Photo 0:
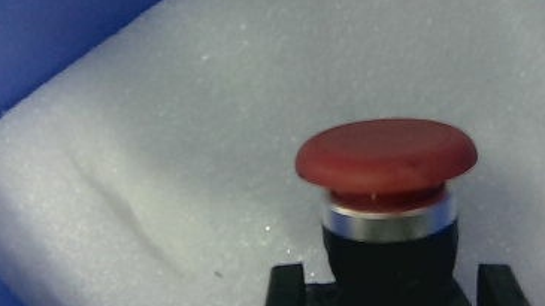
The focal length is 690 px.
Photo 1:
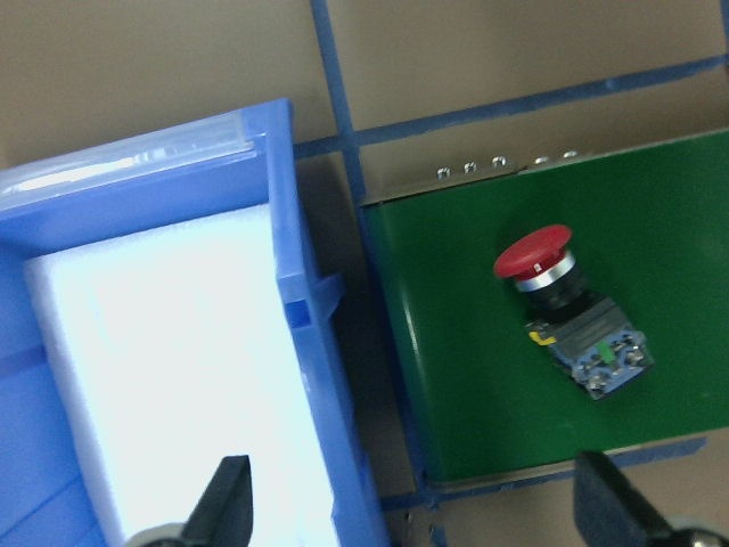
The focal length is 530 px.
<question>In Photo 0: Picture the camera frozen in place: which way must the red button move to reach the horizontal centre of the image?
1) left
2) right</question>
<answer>1) left</answer>
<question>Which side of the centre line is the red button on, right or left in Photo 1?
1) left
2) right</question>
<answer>2) right</answer>
